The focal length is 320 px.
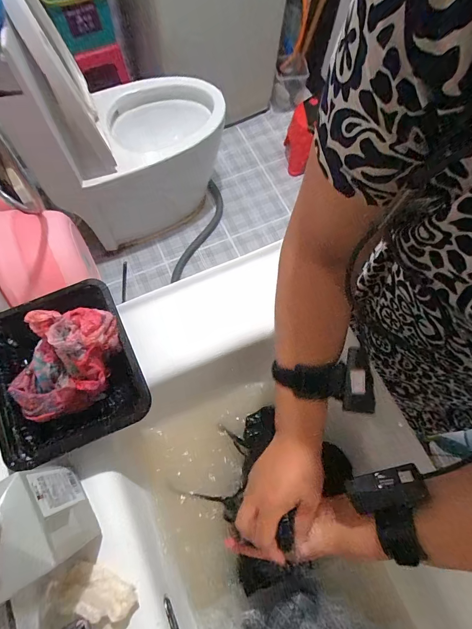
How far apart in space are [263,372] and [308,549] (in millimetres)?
254

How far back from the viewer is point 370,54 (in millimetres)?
190

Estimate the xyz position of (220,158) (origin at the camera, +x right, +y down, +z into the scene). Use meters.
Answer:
(-0.090, -0.715, 1.571)

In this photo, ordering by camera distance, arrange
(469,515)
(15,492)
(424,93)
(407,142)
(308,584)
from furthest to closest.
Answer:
1. (308,584)
2. (469,515)
3. (15,492)
4. (407,142)
5. (424,93)

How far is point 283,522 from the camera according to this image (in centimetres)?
33.5

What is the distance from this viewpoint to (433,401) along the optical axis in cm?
66.8

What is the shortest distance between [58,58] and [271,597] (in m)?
1.272

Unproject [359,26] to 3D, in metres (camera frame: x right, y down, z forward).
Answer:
(0.064, -0.153, 0.194)

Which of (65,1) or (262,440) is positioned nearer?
(262,440)

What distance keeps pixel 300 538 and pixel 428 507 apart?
0.433 ft

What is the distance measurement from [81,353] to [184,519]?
28.4cm

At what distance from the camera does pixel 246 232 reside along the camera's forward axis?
1.445m

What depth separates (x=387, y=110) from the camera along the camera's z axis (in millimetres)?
196

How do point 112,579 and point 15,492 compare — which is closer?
point 15,492

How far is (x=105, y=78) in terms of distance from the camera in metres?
1.451

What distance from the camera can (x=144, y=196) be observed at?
4.602 ft

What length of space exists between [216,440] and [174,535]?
145 millimetres

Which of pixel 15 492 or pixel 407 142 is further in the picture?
pixel 15 492

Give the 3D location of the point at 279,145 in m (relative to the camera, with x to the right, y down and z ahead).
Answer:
(0.187, -0.785, 1.619)

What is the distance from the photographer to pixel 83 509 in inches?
13.22

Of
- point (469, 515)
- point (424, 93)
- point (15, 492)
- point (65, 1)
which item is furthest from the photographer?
point (65, 1)

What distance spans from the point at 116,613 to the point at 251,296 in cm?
43.5

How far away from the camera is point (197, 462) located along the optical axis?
1.597ft
